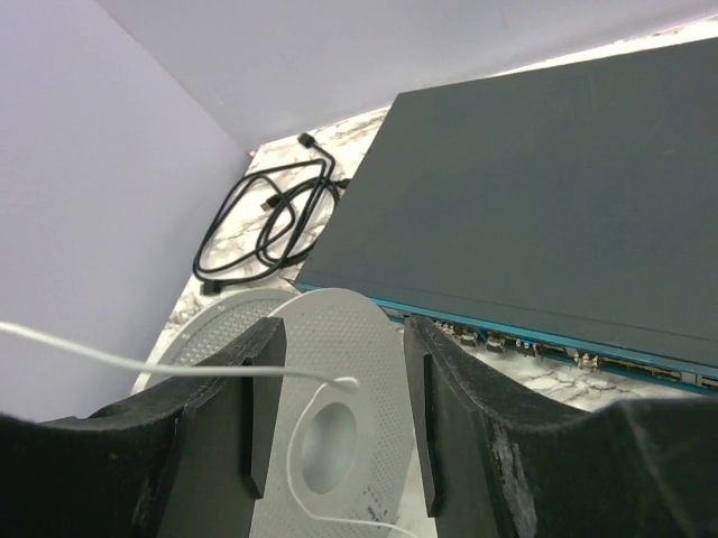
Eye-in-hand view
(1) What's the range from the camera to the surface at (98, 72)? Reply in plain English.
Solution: The range from the camera to the surface at (98, 72) is 0.631 m.
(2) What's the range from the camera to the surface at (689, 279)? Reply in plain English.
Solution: The range from the camera to the surface at (689, 279) is 0.272 m.
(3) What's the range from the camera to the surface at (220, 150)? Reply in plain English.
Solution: The range from the camera to the surface at (220, 150) is 0.799 m.
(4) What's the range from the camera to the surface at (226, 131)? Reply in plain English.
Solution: The range from the camera to the surface at (226, 131) is 0.810 m.
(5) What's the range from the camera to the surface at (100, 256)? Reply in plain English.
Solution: The range from the camera to the surface at (100, 256) is 0.622 m.
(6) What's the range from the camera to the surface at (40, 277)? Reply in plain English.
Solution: The range from the camera to the surface at (40, 277) is 0.562 m.
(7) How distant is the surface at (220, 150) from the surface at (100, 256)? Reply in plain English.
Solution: The surface at (220, 150) lies at a distance from the surface at (100, 256) of about 0.289 m.
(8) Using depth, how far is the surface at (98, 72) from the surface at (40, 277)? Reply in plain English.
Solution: The estimated distance from the surface at (40, 277) to the surface at (98, 72) is 0.306 m.
